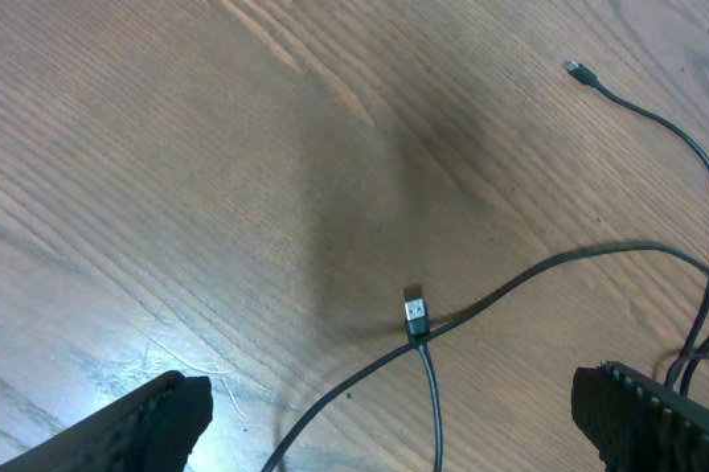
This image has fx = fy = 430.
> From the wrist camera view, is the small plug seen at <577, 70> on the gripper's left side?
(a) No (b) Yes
(a)
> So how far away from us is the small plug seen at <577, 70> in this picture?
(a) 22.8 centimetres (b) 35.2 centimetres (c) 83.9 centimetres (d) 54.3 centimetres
(b)
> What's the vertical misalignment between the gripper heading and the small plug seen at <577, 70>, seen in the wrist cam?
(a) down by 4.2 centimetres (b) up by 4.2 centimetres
(b)
